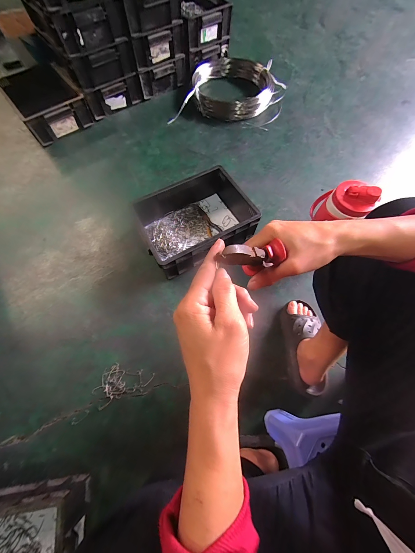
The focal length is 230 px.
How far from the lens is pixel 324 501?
287mm

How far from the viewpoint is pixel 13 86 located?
1030 mm

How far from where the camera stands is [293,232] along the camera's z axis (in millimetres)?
242

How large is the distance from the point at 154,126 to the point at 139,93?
0.19 m

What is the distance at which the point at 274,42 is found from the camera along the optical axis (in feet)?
4.39

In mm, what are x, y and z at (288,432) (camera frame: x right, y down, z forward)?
(162, 309, 452)

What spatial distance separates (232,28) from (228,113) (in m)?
1.23

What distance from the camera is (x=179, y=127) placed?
1.01 m

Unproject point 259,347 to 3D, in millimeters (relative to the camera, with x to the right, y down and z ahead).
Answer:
(144, 197, 633)

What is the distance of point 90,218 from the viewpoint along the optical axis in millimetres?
805

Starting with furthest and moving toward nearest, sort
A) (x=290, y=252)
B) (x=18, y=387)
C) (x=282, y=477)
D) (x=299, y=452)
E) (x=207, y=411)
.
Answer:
(x=18, y=387), (x=299, y=452), (x=282, y=477), (x=290, y=252), (x=207, y=411)

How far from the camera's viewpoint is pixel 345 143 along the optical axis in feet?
3.21

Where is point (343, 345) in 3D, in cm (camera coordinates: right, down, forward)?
(26.8, 13.6, 44.6)

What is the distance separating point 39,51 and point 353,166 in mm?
1451

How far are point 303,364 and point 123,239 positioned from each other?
65.6 centimetres

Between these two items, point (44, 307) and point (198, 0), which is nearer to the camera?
point (44, 307)

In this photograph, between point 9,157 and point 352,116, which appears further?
point 352,116

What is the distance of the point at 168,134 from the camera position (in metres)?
1.00

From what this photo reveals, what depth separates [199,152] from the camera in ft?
3.21

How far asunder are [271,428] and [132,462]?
323mm

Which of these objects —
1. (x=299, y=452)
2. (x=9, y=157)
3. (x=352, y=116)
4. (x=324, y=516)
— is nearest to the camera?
(x=324, y=516)

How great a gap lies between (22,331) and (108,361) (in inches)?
10.89

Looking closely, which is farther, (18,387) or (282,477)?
(18,387)
